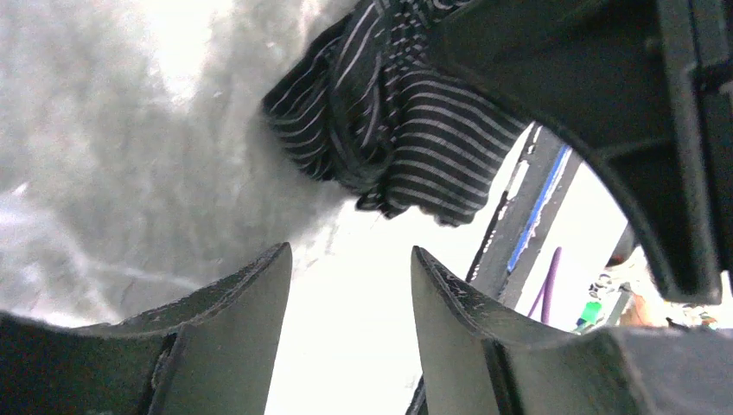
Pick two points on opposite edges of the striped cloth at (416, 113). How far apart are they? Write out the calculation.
Physical span ~ 8.4 cm
Endpoints: (323, 32), (491, 179)
Span in pixels = sqrt((491 - 323)**2 + (179 - 32)**2) = 223 px
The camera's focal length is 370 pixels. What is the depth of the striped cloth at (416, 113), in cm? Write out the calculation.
Distance = focal length * physical span / span in pixels = 370 * 8.4 / 223 = 13.9 cm
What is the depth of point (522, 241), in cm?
32.8
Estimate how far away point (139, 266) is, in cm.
11.5
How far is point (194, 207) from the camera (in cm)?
12.0
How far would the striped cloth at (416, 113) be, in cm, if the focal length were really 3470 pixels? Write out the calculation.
Distance = focal length * physical span / span in pixels = 3470 * 8.4 / 223 = 130.7 cm
